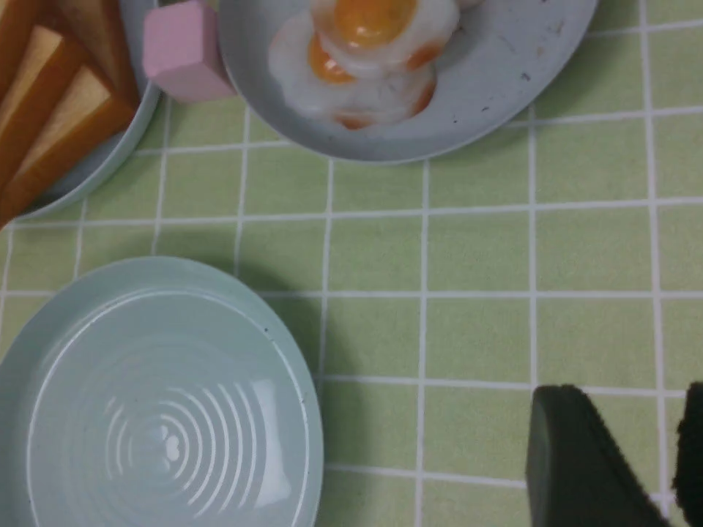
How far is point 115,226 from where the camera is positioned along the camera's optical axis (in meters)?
0.36

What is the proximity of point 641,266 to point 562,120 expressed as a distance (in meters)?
0.07

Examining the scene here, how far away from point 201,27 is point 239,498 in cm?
22.4

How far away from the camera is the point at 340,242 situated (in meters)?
0.32

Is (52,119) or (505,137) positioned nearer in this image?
(505,137)

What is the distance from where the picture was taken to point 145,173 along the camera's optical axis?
1.188ft

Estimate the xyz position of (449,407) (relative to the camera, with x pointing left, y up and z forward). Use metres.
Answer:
(-0.042, -0.062, 0.283)

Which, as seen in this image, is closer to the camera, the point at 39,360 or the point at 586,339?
the point at 586,339

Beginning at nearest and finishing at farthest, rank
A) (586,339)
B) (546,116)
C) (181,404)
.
(586,339) < (546,116) < (181,404)

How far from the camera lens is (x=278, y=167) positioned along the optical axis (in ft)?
1.10

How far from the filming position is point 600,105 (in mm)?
290

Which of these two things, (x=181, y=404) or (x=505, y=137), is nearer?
(x=505, y=137)

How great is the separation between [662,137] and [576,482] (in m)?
0.23

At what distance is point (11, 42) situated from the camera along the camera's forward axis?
326 mm

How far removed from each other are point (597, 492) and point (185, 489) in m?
0.27

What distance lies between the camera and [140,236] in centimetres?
35.4

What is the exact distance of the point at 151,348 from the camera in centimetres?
33.6

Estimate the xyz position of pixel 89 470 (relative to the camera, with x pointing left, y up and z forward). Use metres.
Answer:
(0.131, -0.103, 0.334)

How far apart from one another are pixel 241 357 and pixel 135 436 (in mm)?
69

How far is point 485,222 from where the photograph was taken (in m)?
0.30

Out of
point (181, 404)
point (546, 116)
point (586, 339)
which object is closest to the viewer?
point (586, 339)

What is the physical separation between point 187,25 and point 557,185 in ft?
0.63

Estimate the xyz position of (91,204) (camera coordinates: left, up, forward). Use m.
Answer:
(0.143, 0.032, 0.369)
